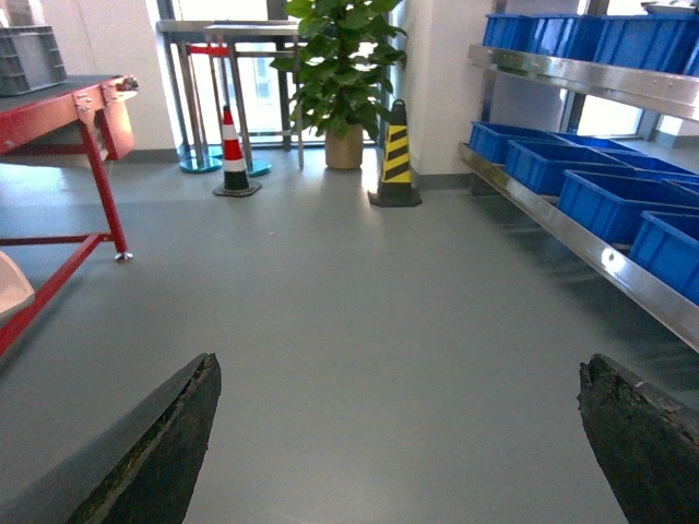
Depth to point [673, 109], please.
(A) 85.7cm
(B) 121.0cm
(B) 121.0cm
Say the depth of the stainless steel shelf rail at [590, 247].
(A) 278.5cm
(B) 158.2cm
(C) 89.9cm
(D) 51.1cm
(B) 158.2cm
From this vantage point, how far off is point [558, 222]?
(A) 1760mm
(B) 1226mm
(A) 1760mm
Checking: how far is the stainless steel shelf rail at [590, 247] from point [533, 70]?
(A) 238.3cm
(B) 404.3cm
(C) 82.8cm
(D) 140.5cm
(C) 82.8cm
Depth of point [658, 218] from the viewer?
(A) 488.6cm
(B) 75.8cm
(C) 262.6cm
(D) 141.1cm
(D) 141.1cm
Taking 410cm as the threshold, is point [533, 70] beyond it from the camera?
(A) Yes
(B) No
(B) No
